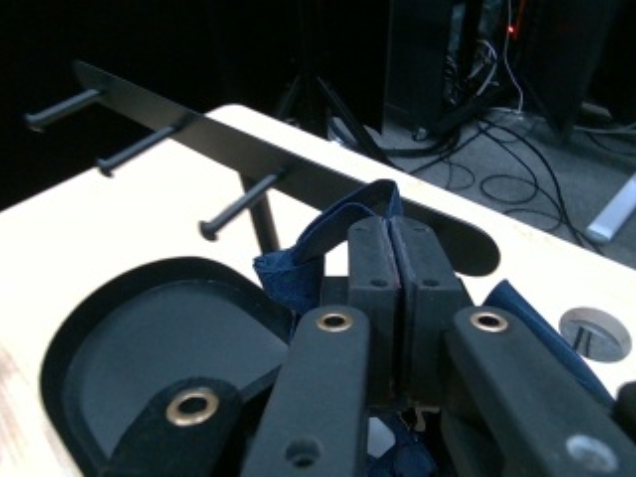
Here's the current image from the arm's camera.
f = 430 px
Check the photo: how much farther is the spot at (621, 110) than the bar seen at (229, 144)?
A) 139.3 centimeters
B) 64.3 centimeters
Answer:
A)
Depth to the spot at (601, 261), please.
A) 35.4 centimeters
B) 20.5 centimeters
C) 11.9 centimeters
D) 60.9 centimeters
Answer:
A)
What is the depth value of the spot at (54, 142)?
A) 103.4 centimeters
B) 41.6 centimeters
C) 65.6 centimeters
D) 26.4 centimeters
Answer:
A)
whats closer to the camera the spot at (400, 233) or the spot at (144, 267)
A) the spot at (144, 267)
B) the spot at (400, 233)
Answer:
B)
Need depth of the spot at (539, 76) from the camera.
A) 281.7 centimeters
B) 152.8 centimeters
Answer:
B)
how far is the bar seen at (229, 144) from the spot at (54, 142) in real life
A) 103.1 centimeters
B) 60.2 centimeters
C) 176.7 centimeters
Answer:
A)
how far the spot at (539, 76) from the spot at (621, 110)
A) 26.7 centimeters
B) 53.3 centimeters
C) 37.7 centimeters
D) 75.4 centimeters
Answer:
C)
